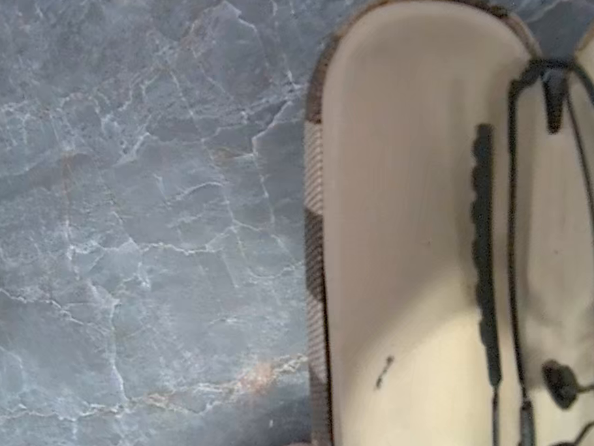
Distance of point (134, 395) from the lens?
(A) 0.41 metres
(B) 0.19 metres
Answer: (B) 0.19 metres
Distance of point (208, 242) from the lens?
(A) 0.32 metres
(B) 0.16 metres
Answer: (B) 0.16 metres
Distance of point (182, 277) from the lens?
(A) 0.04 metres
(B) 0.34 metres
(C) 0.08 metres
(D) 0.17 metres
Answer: (D) 0.17 metres
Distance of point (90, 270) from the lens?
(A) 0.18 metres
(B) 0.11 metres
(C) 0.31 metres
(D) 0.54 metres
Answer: (A) 0.18 metres
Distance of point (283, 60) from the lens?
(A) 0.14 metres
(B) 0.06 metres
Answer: (A) 0.14 metres
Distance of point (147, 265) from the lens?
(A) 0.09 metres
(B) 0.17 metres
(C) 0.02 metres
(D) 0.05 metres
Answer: (B) 0.17 metres
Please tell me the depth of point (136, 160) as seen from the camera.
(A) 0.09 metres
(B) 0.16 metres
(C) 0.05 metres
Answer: (B) 0.16 metres
